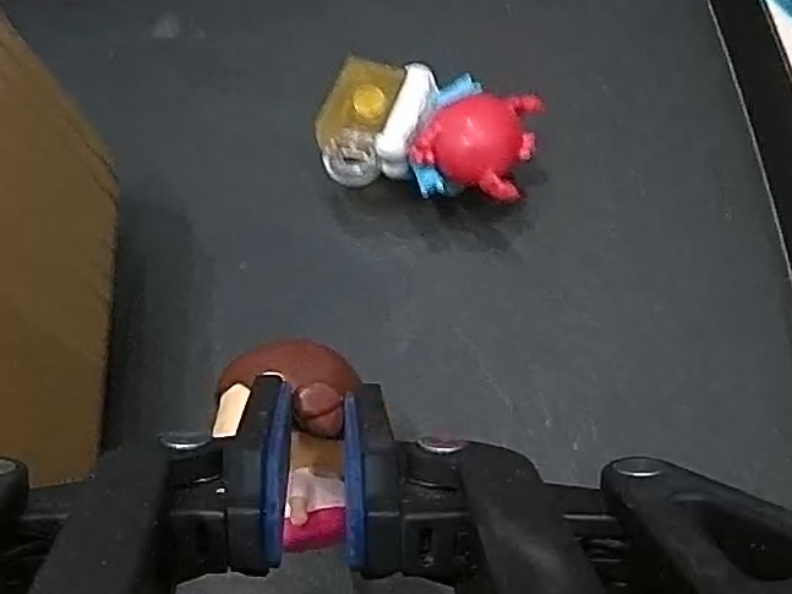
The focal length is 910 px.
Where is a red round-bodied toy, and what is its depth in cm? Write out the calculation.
Position in the image: (475, 142)
Endpoints: (426, 121), (533, 153)
Span in the image = √((533 - 426)² + (153 - 121)²) = 112 px
Actual span ≈ 3.0 cm
Depth = focal length · actual span / span in the image = 910 · 3.0 / 112 = 24.4 cm
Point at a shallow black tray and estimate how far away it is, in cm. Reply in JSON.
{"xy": [665, 298], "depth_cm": 23.6}
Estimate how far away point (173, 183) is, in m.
0.279
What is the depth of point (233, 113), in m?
0.288
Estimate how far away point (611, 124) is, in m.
0.265
